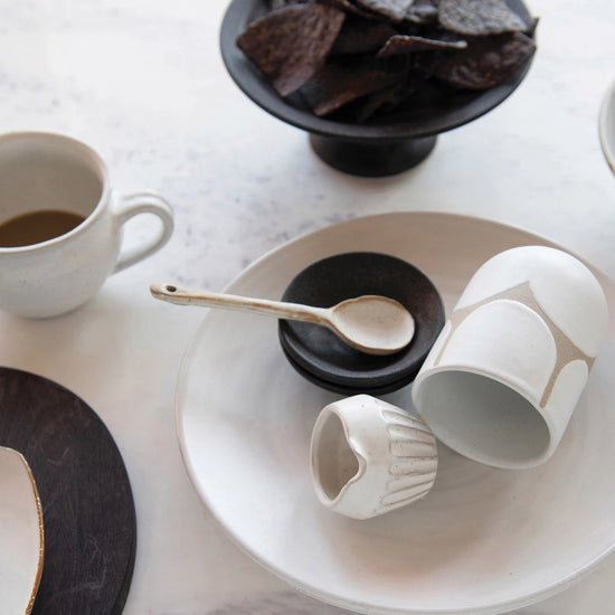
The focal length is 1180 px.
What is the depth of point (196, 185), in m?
0.739
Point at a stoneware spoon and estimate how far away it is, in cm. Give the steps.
Location: (342, 318)
Endpoints: (150, 289), (414, 329)
Apparent size = √((414 - 150)² + (329 - 289)²) = 267 px
True size ≈ 13.8 cm
Depth = focal length · true size / apparent size = 1180 · 13.8 / 267 = 61.0 cm
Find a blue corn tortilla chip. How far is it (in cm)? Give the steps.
Location: (480, 60)
Endpoints: (423, 69), (535, 49)
Apparent size = √((535 - 423)² + (69 - 49)²) = 114 px
True size ≈ 6.4 cm
Depth = focal length · true size / apparent size = 1180 · 6.4 / 114 = 66.2 cm
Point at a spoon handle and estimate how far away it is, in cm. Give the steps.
Location: (242, 303)
Endpoints: (150, 290), (329, 317)
Apparent size = √((329 - 150)² + (317 - 290)²) = 181 px
True size ≈ 9.4 cm
Depth = focal length · true size / apparent size = 1180 · 9.4 / 181 = 61.3 cm
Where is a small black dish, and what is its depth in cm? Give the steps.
Location: (338, 353)
Endpoints: (285, 356), (435, 287)
Apparent size = √((435 - 285)² + (356 - 287)²) = 165 px
True size ≈ 8.6 cm
Depth = focal length · true size / apparent size = 1180 · 8.6 / 165 = 61.5 cm
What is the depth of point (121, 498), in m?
0.588
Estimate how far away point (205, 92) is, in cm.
79.6
